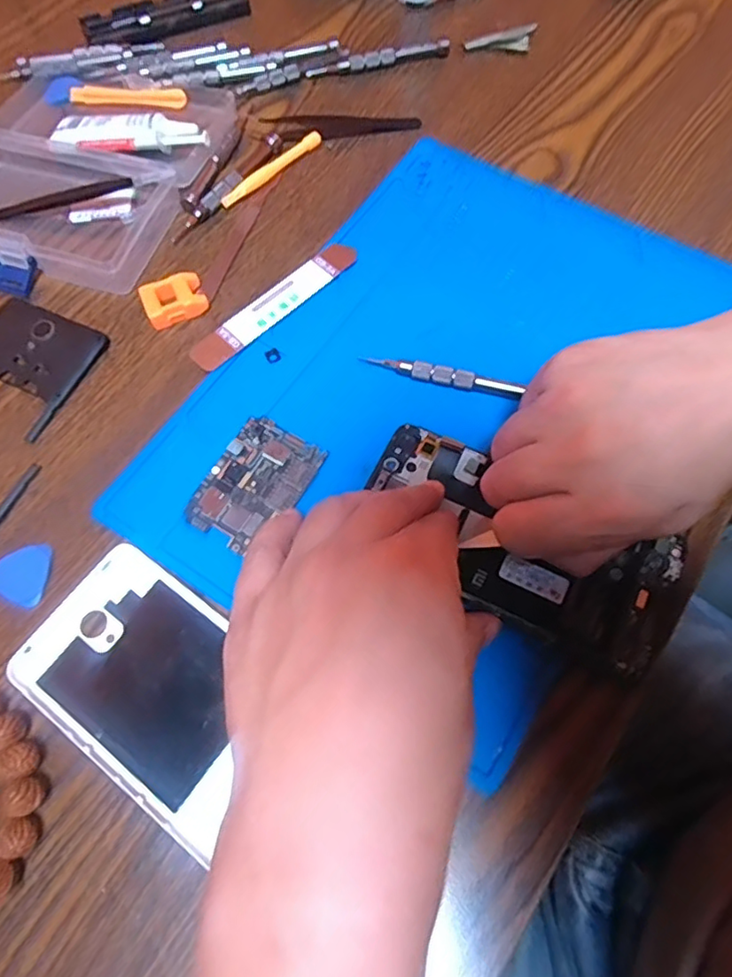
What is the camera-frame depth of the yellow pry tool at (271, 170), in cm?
38.0
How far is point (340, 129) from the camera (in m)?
0.39
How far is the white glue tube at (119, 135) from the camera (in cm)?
38.2
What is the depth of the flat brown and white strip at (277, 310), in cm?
33.6
